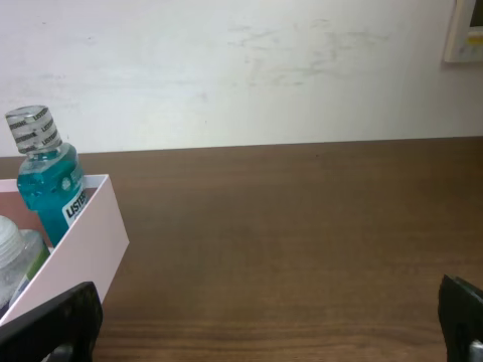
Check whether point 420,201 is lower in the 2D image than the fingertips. No.
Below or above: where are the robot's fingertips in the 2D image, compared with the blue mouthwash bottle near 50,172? In the 2D image, the robot's fingertips are below the blue mouthwash bottle near 50,172.
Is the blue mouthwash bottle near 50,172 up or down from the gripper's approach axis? Go down.
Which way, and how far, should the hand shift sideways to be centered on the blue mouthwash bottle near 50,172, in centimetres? Approximately 17.2 centimetres to the left.
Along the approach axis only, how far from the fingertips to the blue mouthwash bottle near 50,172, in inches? 6.8 inches or so.
